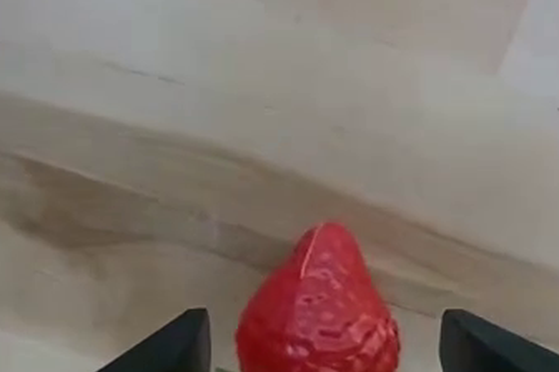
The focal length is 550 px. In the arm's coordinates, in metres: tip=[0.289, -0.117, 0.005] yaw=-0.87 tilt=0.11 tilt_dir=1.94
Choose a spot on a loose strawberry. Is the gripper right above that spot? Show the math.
Loose strawberry: at (318, 318)
Spot straight below the gripper: (341, 332)
Error right in the picture ~ -0.005 m
Error up in the picture ~ 0.008 m
Picture right, in the arm's axes = (cos(yaw), sin(yaw)) = (cos(-0.87), sin(-0.87)) = (0.645, -0.764)
Picture up, in the arm's axes = (-sin(yaw), cos(yaw)) = (0.764, 0.645)
Move = error right * picture right + error up * picture up = -0.005 * (0.645, -0.764) + 0.008 * (0.764, 0.645) = (0.003, 0.009) m
Goal = tip + move = (0.289, -0.117) + (0.003, 0.009) = (0.292, -0.108) m
Distance to move = sqrt(0.003**2 + 0.009**2) = 0.009 m
Lined up (within 0.02 m)? 0.009 < 0.02, so yes
